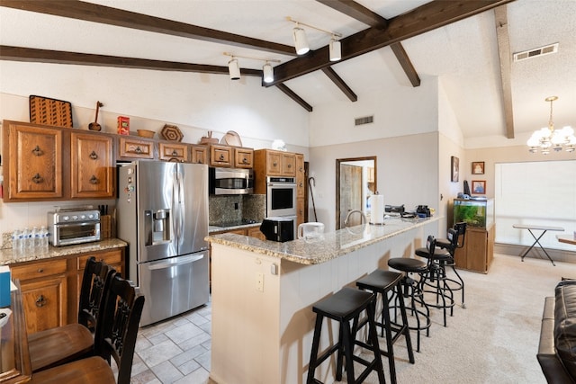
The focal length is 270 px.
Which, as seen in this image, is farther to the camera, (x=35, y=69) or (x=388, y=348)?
(x=35, y=69)

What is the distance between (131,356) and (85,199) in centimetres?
242

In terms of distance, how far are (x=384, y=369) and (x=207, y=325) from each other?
186 cm

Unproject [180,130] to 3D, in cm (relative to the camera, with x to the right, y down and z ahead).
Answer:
(-162, -92, 414)

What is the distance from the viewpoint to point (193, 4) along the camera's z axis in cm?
258

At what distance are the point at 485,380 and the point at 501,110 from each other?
5021mm

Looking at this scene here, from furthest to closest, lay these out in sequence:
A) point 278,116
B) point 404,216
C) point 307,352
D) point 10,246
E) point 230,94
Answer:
point 278,116 > point 230,94 > point 404,216 > point 10,246 > point 307,352

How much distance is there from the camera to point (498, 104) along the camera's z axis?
511 centimetres

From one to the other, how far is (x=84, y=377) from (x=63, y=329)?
670 mm

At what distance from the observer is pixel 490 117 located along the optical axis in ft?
18.3

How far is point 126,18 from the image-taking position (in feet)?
8.18

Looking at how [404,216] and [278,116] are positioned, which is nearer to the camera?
[404,216]

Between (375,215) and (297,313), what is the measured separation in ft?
5.14

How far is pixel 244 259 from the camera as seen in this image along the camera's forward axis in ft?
6.32

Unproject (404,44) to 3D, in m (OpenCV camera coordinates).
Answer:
(1.78, -2.25, 4.20)

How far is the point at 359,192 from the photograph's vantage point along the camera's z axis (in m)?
7.21

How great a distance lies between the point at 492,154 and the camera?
6.33 metres

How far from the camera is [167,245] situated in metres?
3.11

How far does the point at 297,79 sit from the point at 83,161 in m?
4.08

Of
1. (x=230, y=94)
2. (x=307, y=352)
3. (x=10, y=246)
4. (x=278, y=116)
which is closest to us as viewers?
(x=307, y=352)

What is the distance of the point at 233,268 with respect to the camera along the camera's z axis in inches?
78.9

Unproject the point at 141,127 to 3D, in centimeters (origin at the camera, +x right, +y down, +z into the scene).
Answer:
(-201, -89, 377)

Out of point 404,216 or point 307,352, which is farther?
point 404,216
